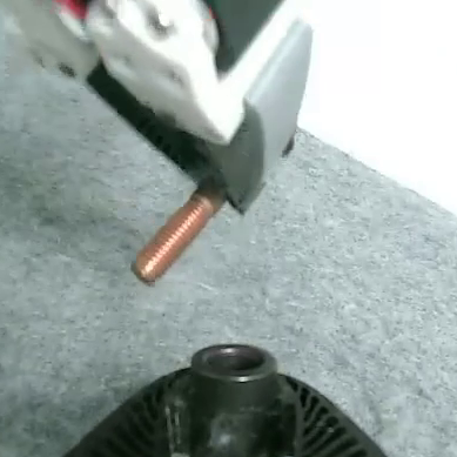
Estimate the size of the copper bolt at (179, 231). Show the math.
Actual span ≈ 3.7 cm
Endpoints: (138, 278), (217, 188)
Apparent span = √((217 − 138)² + (278 − 188)²) = 120 px
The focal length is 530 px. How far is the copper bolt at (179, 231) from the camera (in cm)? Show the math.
Distance from the camera = focal length × actual span ÷ apparent span = 530 × 3.7 ÷ 120 = 16.3 cm
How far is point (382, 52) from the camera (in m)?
0.398
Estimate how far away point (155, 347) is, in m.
0.222
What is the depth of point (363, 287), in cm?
30.2
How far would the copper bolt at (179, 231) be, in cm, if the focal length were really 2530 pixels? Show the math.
Distance from the camera = focal length × actual span ÷ apparent span = 2530 × 3.7 ÷ 120 = 78.0 cm
